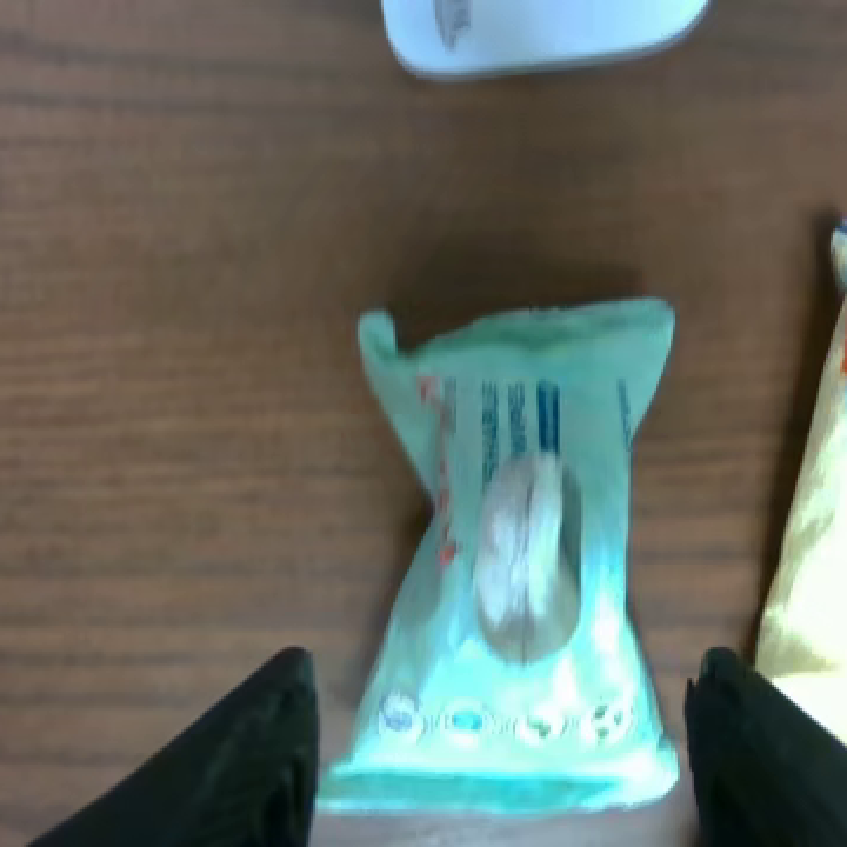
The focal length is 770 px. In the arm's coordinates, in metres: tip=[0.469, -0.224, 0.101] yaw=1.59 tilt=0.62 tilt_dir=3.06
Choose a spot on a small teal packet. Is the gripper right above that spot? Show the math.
Small teal packet: pixel (516, 565)
Going straight down, the gripper lands at: (471, 637)
Gap right in the image ≈ 0.009 m
Gap up in the image ≈ 0.015 m
Image right, in the arm's axes = (cos(yaw), sin(yaw)) = (cos(1.59), sin(1.59)) = (-0.019, 1.000)
Image up, in the arm's axes = (-sin(yaw), cos(yaw)) = (-1.000, -0.019)
Move = gap right × image right + gap up × image up = 0.009 × (-0.019, 1.000) + 0.015 × (-1.000, -0.019) = (-0.015, 0.009) m
New position = tip + move = (0.469, -0.224) + (-0.015, 0.009) = (0.454, -0.215) m
Distance to move = √((-0.015)² + 0.009²) = 0.017 m
Lined up (within 0.02 m)? 0.017 < 0.02, so yes
